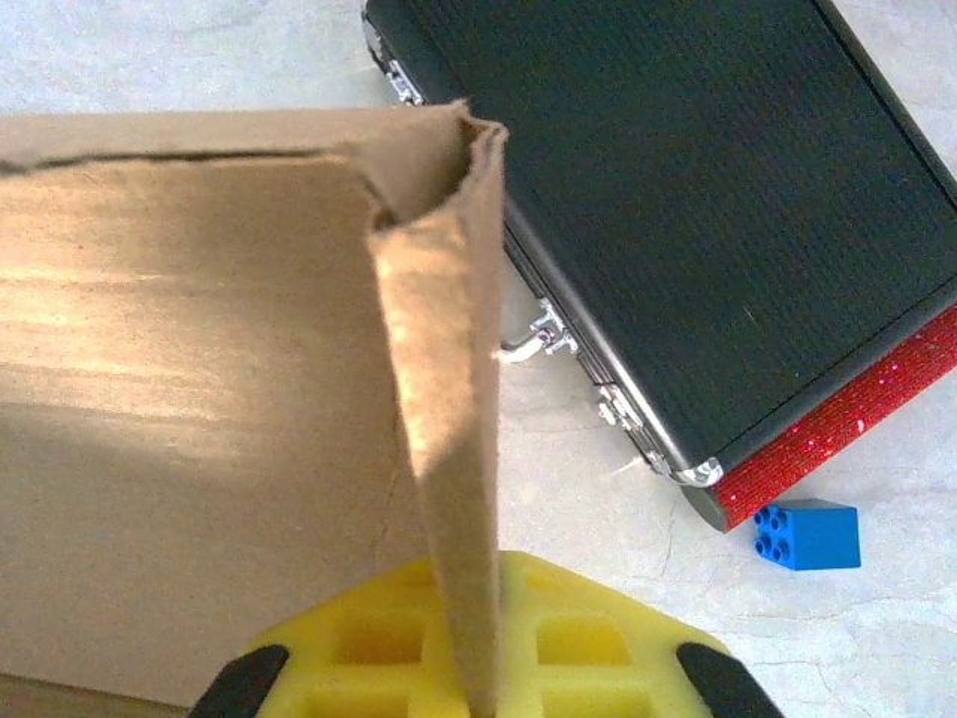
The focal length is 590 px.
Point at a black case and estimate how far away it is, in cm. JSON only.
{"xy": [733, 208], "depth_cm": 28.2}
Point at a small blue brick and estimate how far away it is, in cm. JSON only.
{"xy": [805, 534], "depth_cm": 30.8}
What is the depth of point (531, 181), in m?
0.273
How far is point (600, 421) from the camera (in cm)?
33.5
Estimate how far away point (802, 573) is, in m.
0.339
